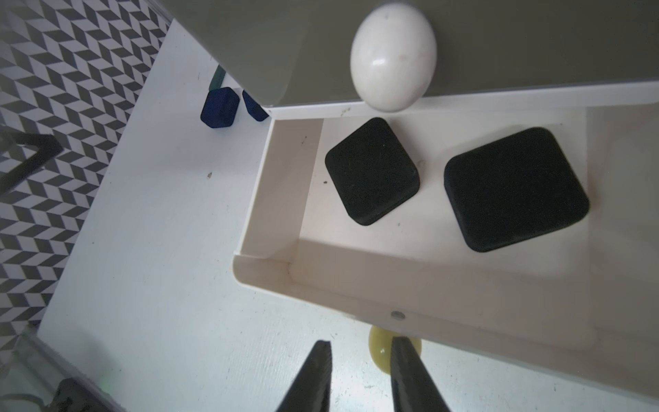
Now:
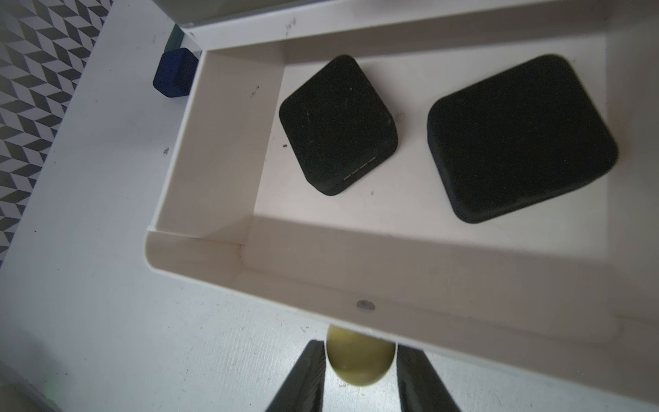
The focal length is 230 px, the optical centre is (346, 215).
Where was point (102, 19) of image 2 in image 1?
[152, 57]
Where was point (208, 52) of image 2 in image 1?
[277, 120]
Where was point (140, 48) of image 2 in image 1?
[187, 85]
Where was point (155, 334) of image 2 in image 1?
[200, 336]
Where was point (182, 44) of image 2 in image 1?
[224, 83]
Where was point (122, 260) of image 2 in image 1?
[170, 269]
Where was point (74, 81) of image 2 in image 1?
[127, 111]
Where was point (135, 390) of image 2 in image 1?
[182, 386]
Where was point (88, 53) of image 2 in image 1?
[139, 86]
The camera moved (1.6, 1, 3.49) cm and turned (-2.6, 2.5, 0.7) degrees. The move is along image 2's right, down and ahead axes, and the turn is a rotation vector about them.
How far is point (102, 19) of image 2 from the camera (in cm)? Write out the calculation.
Match in image 1: (152, 57)
Lens distortion: small, but non-square pixels can throw off triangulation
Depth by eye ≈ 48.0 cm
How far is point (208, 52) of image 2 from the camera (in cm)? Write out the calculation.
Match in image 1: (277, 120)
Lens distortion: small, but non-square pixels can throw off triangulation
Depth by eye ≈ 11.8 cm
